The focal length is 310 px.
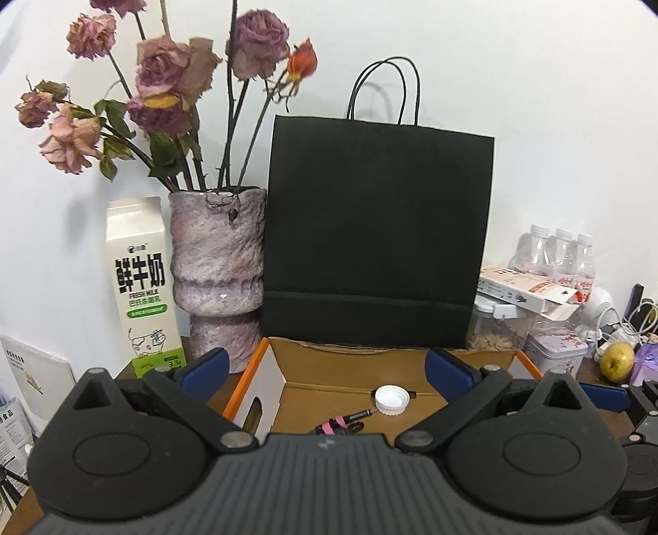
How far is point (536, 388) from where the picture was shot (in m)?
0.074

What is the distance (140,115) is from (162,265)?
167 mm

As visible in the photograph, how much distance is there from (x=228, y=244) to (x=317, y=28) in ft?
1.138

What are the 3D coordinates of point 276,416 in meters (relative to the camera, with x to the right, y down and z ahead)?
(-0.057, 0.159, 0.316)

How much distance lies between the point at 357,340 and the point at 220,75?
42.8 centimetres

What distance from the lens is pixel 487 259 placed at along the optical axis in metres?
0.448

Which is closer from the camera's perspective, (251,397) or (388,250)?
(251,397)

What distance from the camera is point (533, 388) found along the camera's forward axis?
0.078 metres

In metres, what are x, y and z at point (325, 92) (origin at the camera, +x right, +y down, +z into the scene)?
(-0.003, -0.258, 0.381)

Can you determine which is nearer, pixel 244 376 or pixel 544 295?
pixel 244 376

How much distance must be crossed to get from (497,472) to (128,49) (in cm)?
65.5

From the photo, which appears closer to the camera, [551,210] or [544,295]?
[544,295]

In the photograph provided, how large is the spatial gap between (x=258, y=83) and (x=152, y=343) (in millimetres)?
383

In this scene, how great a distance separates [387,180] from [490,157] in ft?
0.399

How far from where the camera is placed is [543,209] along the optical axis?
0.418m

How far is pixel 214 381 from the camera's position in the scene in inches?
4.69

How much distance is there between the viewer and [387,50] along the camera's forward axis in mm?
358

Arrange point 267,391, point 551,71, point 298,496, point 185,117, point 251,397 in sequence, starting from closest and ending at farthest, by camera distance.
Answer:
1. point 298,496
2. point 185,117
3. point 251,397
4. point 267,391
5. point 551,71

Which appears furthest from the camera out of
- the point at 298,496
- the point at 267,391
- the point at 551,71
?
the point at 551,71

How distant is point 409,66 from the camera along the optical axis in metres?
0.365

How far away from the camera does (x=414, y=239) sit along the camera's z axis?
32.7 cm

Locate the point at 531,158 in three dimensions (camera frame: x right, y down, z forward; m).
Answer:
(0.333, -0.190, 0.394)

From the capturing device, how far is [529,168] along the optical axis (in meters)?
0.399
